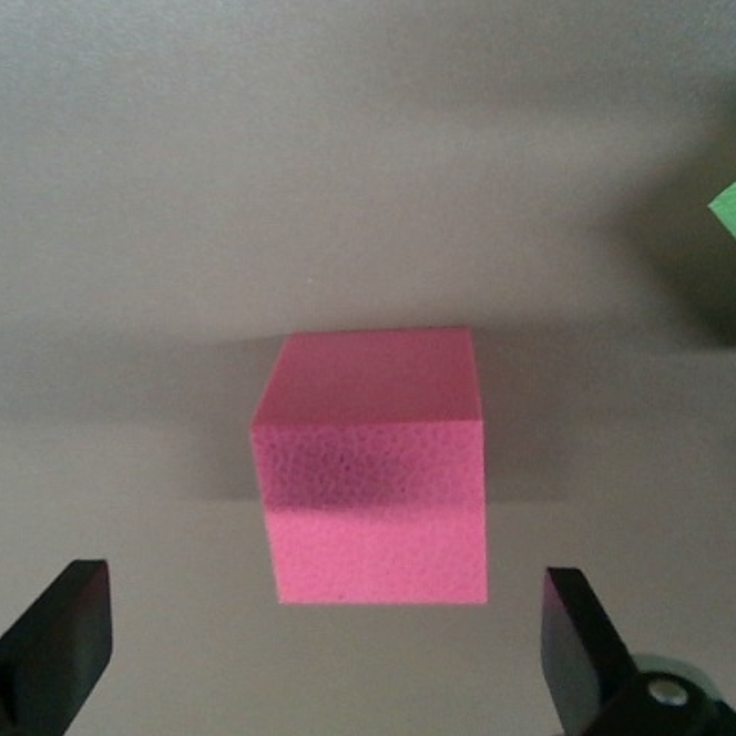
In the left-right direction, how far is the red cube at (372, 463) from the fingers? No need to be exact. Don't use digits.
Right by one centimetre
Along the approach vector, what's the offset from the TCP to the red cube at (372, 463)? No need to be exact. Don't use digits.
Three centimetres
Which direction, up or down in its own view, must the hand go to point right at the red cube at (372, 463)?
Up
